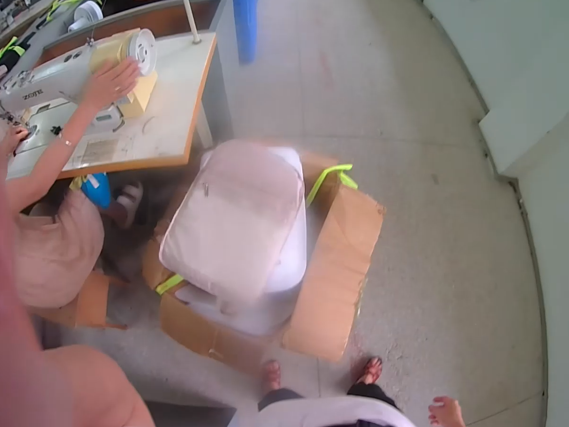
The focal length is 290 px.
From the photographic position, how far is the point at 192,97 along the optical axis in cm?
71.5

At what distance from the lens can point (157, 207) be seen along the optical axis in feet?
4.263

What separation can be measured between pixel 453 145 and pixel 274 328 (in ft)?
4.927

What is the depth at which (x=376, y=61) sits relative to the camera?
5.964 ft

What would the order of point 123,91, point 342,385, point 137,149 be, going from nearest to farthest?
point 123,91 < point 137,149 < point 342,385

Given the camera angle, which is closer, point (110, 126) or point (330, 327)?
point (110, 126)

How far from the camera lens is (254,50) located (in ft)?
6.151

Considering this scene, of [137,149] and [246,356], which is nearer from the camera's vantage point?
[137,149]

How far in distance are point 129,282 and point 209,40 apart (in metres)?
1.124

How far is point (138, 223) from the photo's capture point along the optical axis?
1.308 m

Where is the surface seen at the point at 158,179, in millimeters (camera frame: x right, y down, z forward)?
(-607, -169, 1303)

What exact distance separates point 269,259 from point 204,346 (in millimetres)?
439

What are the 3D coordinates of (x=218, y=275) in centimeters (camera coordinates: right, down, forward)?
(-15.4, 14.1, 64.6)

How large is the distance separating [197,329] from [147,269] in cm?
27.7

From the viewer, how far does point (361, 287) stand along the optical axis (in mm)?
887

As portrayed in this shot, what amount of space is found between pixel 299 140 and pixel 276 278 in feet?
3.568

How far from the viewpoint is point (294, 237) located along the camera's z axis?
2.192ft

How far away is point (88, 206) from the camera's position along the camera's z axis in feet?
2.737

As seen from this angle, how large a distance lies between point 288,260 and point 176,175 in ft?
2.864

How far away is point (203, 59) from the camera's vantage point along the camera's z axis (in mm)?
792

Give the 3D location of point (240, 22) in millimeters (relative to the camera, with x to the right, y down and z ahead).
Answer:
(-364, -1459, 1852)

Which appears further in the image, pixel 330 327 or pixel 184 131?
pixel 330 327

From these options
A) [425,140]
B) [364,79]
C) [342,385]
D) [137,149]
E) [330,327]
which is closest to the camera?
[137,149]
